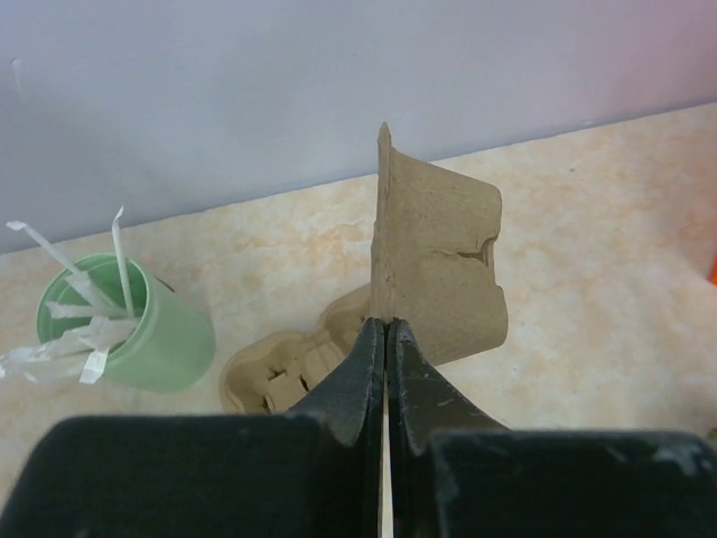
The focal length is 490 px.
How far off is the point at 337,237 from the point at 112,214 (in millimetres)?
293

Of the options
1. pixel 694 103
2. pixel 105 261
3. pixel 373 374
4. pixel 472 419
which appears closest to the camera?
pixel 472 419

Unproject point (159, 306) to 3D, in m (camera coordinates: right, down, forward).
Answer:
(-0.182, 0.035, 0.455)

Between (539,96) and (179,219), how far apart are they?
486 millimetres

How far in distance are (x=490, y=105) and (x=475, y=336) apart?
48.7 centimetres

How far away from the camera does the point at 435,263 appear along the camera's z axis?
0.533 ft

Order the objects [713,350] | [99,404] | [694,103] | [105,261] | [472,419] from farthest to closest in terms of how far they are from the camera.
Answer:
[694,103] > [99,404] > [713,350] > [105,261] > [472,419]

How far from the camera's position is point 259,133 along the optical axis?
1.829ft

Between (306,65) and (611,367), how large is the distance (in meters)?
0.456

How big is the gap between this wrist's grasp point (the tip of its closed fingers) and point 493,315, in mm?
44

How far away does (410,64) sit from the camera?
19.78 inches

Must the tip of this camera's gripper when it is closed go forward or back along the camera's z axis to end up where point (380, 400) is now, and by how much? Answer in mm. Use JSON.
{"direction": "back", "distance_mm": 61}

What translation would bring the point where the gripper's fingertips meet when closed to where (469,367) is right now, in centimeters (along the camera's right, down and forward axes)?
(11.6, 9.1, 38.8)

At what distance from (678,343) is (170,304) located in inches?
21.54

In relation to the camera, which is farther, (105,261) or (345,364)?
(105,261)

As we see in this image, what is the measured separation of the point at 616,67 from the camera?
558mm

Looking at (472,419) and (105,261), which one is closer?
(472,419)

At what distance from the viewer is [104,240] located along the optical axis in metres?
0.654

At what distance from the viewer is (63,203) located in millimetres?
603

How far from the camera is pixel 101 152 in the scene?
0.540 metres

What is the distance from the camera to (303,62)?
47.6 cm

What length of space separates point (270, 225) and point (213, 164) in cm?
10.3

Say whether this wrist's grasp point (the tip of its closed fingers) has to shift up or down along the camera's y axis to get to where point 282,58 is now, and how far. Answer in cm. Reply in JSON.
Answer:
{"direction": "up", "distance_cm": 22.1}

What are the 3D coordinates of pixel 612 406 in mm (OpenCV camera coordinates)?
(274, 148, 503)

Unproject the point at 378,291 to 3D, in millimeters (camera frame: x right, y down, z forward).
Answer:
(6, 7, 152)

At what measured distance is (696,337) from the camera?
20.52 inches

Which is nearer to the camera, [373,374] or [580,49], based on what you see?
[373,374]
